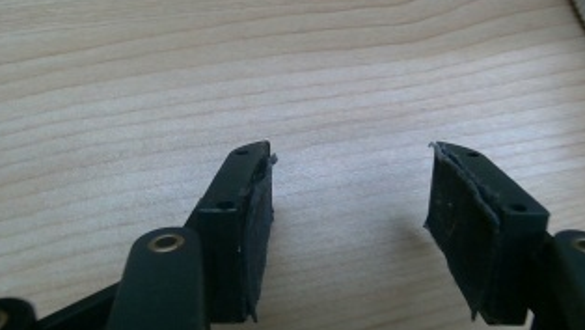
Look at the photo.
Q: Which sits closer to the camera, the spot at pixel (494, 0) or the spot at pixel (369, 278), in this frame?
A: the spot at pixel (369, 278)
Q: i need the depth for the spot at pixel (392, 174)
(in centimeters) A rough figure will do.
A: 12 cm
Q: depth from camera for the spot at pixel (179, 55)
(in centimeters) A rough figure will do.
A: 14 cm
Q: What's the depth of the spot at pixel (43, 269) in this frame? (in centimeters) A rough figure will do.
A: 11 cm
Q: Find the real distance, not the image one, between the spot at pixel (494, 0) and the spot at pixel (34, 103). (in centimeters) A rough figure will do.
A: 17 cm
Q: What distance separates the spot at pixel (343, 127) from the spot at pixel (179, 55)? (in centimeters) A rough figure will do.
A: 6 cm
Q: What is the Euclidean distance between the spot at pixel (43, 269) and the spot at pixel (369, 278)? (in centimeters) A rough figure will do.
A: 9 cm
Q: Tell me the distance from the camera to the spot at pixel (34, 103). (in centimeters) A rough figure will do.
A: 13 cm
